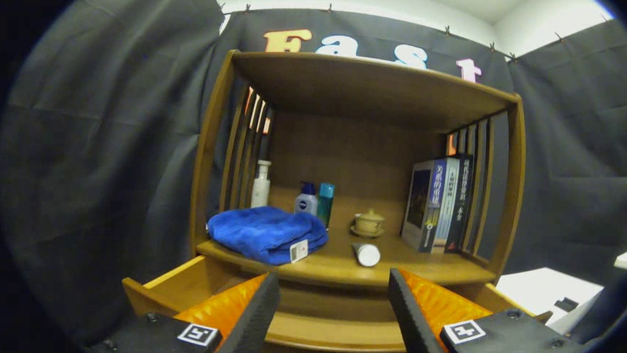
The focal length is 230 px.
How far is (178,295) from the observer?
0.275 metres

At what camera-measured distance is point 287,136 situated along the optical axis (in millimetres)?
698

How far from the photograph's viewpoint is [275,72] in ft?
1.388

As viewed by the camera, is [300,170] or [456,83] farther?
[300,170]

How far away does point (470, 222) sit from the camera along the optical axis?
1.450 ft

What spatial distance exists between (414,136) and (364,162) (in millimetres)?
184

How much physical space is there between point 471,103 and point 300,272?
0.500m

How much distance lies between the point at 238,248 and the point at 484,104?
0.567 meters

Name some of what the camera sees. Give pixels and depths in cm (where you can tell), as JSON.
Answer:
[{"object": "small white tube", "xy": [366, 254], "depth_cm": 39.0}, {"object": "white table", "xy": [545, 289]}, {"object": "wooden cabinet", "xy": [358, 93]}, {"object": "folded blue towel", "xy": [267, 234], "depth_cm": 35.9}, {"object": "white pump bottle", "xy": [261, 183], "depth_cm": 60.3}, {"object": "small lidded cup", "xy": [367, 223], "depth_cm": 58.7}]

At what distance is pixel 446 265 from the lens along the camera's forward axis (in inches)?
15.00

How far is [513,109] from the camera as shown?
317 mm

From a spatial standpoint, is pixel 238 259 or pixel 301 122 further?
pixel 301 122

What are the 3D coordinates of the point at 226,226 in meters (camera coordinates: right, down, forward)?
(-0.160, 0.104, 0.391)

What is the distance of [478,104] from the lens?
370mm

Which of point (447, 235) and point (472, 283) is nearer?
point (472, 283)

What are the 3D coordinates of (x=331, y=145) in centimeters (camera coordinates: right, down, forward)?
(5.2, -10.5, 68.4)

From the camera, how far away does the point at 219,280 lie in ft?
1.350

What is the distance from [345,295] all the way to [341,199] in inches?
12.60
